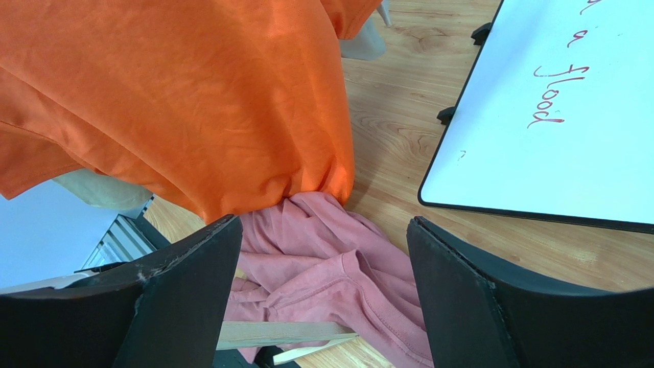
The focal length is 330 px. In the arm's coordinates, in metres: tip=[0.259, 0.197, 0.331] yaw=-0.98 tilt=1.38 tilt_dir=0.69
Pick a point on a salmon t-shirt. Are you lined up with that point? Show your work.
Salmon t-shirt: pixel (322, 260)
Going straight down, the gripper lands at: (438, 304)
Offset right in the image: about -0.119 m
Offset up in the image: about 0.049 m
Image right, in the arm's axes = (cos(yaw), sin(yaw)) = (cos(-0.98), sin(-0.98)) = (0.557, -0.830)
Image up, in the arm's axes = (-sin(yaw), cos(yaw)) = (0.830, 0.557)
Move = offset right * image right + offset up * image up = -0.119 * (0.557, -0.830) + 0.049 * (0.830, 0.557) = (-0.026, 0.126) m
New position = tip + move = (0.259, 0.197) + (-0.026, 0.126) = (0.233, 0.323) m
Length of the move = sqrt((-0.026)^2 + 0.126^2) = 0.129 m
Lined up (within 0.02 m)? 0.129 >= 0.02, so no
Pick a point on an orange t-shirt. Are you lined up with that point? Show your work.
Orange t-shirt: pixel (177, 92)
Going straight down, the gripper lands at: (438, 304)
Offset right in the image: about -0.174 m
Offset up in the image: about 0.173 m
Image right, in the arm's axes = (cos(yaw), sin(yaw)) = (cos(-0.98), sin(-0.98)) = (0.557, -0.830)
Image up, in the arm's axes = (-sin(yaw), cos(yaw)) = (0.830, 0.557)
Move = offset right * image right + offset up * image up = -0.174 * (0.557, -0.830) + 0.173 * (0.830, 0.557) = (0.047, 0.241) m
New position = tip + move = (0.259, 0.197) + (0.047, 0.241) = (0.306, 0.438) m
Length of the move = sqrt(0.047^2 + 0.241^2) = 0.246 m
Lined up (within 0.02 m)? 0.246 >= 0.02, so no
